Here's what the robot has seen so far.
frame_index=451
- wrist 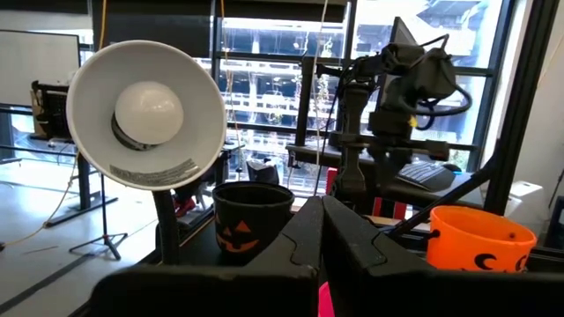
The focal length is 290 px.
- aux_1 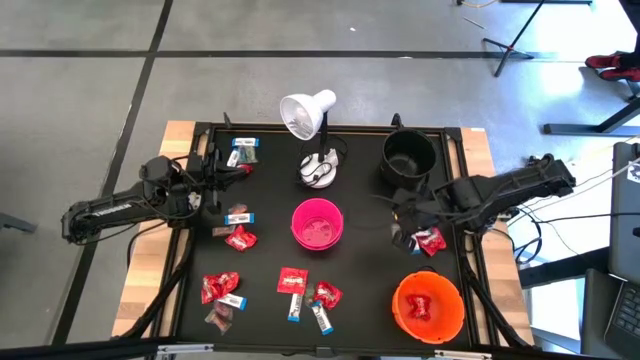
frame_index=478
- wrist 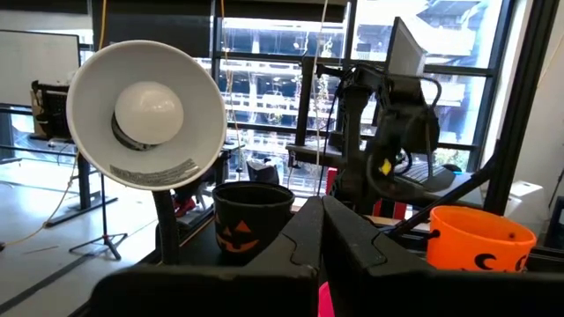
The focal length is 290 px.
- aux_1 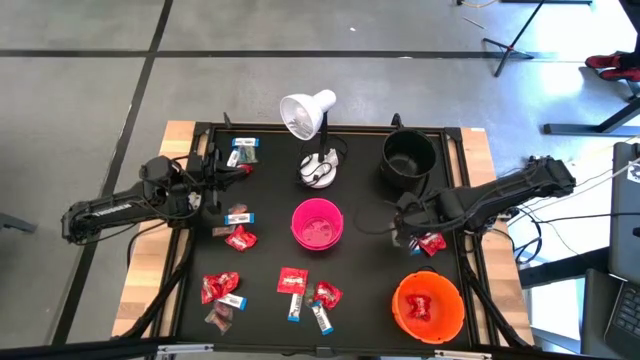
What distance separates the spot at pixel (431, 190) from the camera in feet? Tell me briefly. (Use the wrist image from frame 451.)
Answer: About 3.3 feet from the camera.
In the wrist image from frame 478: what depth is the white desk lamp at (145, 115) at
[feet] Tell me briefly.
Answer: The depth is 0.8 feet.
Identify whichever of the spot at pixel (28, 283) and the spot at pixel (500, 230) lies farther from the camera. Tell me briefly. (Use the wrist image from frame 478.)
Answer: I'd go with the spot at pixel (28, 283).
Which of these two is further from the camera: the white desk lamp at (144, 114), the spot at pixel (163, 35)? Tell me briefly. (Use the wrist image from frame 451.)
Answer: The spot at pixel (163, 35) is the farther one.
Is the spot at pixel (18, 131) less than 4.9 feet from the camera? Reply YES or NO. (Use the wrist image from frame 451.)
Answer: NO
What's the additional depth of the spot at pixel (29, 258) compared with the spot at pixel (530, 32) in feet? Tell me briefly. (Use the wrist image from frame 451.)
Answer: Looks like 4.5 feet.
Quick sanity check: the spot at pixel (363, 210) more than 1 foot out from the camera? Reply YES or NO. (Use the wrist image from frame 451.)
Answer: YES
